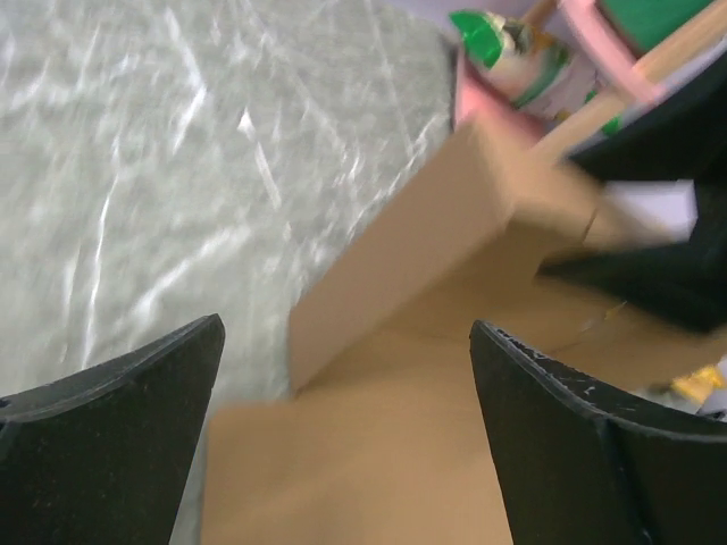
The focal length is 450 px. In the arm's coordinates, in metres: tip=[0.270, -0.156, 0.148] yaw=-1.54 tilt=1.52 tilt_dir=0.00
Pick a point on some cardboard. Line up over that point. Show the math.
Cardboard: pixel (375, 459)
Spot straight below the gripper: (211, 429)
Error right in the image ≈ 0.109 m
Error up in the image ≈ 0.001 m
Image right, in the arm's axes = (cos(yaw), sin(yaw)) = (cos(-1.54), sin(-1.54)) = (0.031, -1.000)
Image up, in the arm's axes = (-sin(yaw), cos(yaw)) = (1.000, 0.031)
Move = error right × image right + error up × image up = 0.109 × (0.031, -1.000) + 0.001 × (1.000, 0.031) = (0.004, -0.109) m
Goal = tip + move = (0.270, -0.156) + (0.004, -0.109) = (0.274, -0.265) m
Distance to move = √(0.004² + (-0.109)²) = 0.109 m
Lined up already (within 0.02 m)? 0.109 ≥ 0.02, so no
